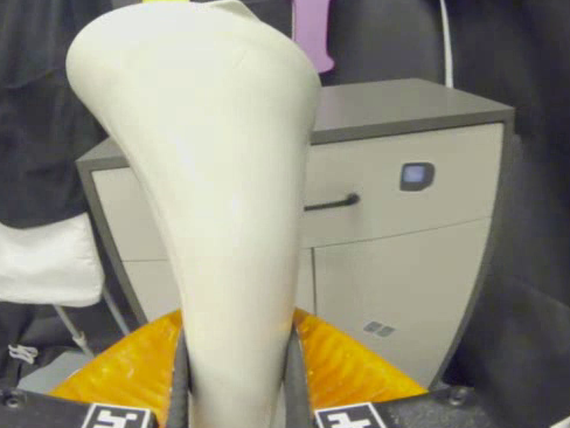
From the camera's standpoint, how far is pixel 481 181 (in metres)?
0.424

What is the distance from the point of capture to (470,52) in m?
0.769

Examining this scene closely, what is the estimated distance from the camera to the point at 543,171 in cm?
67.7

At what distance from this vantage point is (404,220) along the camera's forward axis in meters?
0.445

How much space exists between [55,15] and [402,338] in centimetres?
78.1

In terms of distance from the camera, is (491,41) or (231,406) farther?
(491,41)

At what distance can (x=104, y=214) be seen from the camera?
0.414 m

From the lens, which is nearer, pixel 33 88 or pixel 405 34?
pixel 33 88

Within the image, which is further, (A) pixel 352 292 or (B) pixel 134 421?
(A) pixel 352 292

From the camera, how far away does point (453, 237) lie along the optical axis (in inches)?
18.45

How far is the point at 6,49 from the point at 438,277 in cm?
71.9

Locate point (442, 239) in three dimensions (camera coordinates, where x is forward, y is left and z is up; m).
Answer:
(0.468, -0.207, -0.044)

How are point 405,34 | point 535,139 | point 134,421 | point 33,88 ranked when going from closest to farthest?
point 134,421
point 33,88
point 535,139
point 405,34

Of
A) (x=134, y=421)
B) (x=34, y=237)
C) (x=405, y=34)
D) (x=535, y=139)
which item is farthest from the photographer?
(x=405, y=34)

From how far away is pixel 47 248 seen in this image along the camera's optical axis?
49.3 cm

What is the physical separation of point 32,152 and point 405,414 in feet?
1.775

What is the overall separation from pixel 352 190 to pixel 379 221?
6.2 centimetres

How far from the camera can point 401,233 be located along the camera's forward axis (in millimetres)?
455

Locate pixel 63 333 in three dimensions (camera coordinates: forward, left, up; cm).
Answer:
(127.6, 87.1, -60.6)

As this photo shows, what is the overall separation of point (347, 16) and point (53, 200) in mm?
867

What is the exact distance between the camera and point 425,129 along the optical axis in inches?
15.08

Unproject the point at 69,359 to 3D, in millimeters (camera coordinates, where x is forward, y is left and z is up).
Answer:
(1254, 844, -733)

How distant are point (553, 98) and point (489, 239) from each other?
39.1 cm
